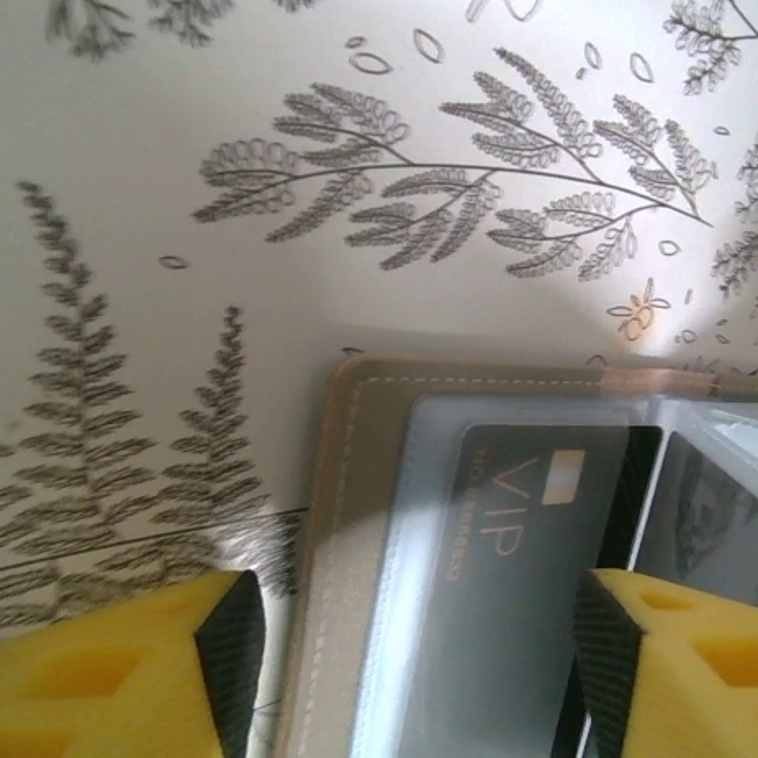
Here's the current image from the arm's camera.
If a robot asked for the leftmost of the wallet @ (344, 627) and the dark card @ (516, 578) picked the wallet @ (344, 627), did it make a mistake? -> no
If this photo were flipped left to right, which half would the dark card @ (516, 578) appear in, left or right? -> left
